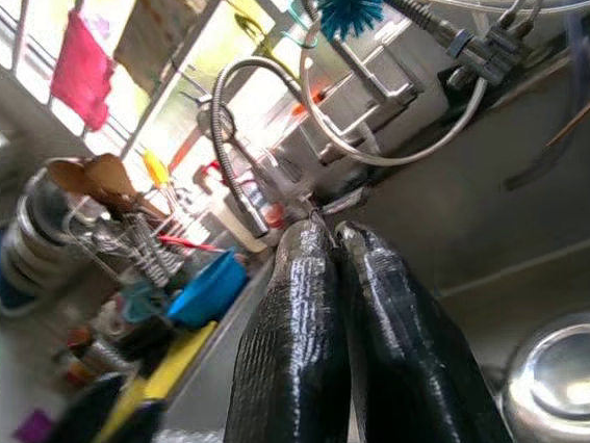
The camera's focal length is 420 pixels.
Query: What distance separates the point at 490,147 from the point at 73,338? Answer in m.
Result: 0.850
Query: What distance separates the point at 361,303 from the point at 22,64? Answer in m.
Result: 1.096
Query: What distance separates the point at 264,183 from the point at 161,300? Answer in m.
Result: 0.331
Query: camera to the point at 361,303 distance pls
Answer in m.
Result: 0.067
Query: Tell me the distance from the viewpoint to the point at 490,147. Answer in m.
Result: 0.486
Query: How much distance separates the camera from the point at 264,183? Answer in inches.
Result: 29.4
